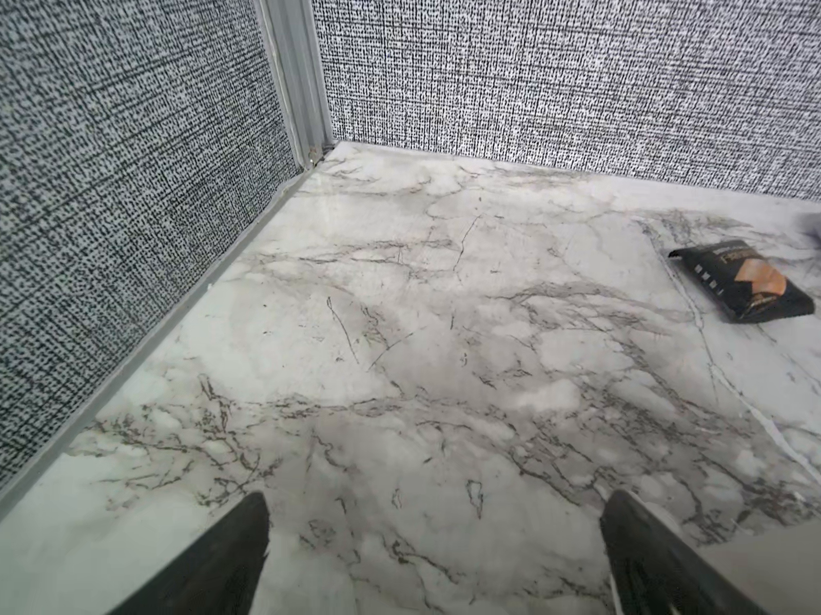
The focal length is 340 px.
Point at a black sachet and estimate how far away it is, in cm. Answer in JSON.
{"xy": [756, 293], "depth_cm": 23.1}
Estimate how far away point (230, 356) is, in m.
0.205
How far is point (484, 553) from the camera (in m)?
0.148
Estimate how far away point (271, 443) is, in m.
0.173
